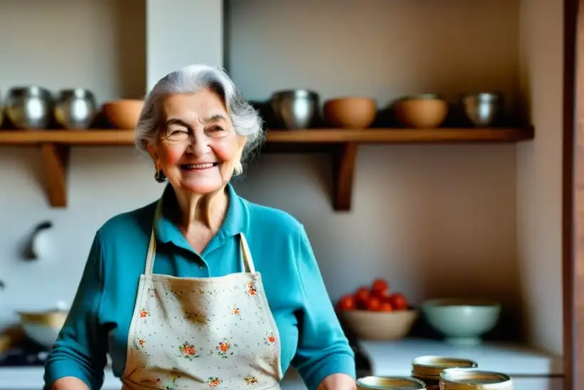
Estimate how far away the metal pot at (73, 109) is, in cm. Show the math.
Edge pixels: (53, 109), (98, 109)
True span: about 16.1 cm
Span in pixels = 98 - 53 = 45 px
Focal length: about 840 px
Distance = focal length * true span / span in pixels = 840 * 16.1 / 45 = 300.5 cm
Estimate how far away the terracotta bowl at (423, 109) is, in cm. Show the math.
Edge pixels: (392, 108), (447, 108)
True span: about 20.3 cm
Span in pixels = 447 - 392 = 55 px
Distance = focal length * true span / span in pixels = 840 * 20.3 / 55 = 310.0 cm
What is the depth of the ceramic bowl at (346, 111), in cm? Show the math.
Edge pixels: (322, 113), (377, 113)
True span: about 19.7 cm
Span in pixels = 377 - 322 = 55 px
Distance = focal length * true span / span in pixels = 840 * 19.7 / 55 = 300.9 cm
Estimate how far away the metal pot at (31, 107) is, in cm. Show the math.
Edge pixels: (4, 107), (52, 107)
True span: about 17.6 cm
Span in pixels = 52 - 4 = 48 px
Distance = focal length * true span / span in pixels = 840 * 17.6 / 48 = 308.0 cm
